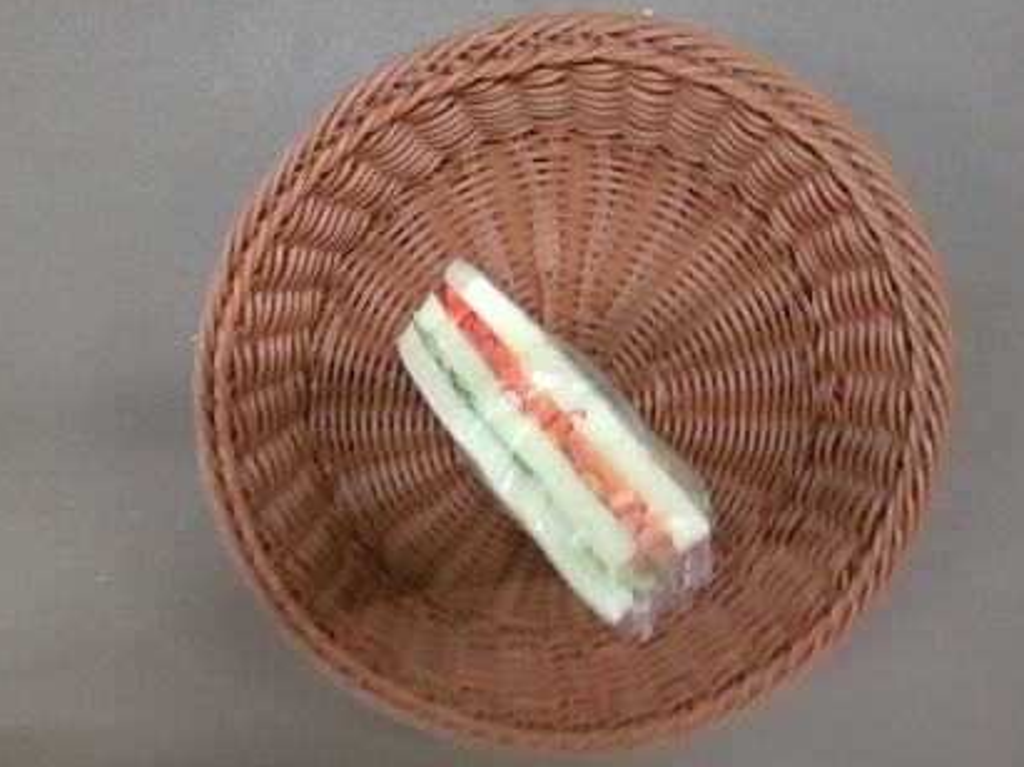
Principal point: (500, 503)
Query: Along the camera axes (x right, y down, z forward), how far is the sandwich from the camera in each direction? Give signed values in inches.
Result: (0.8, -0.8, 13.2)
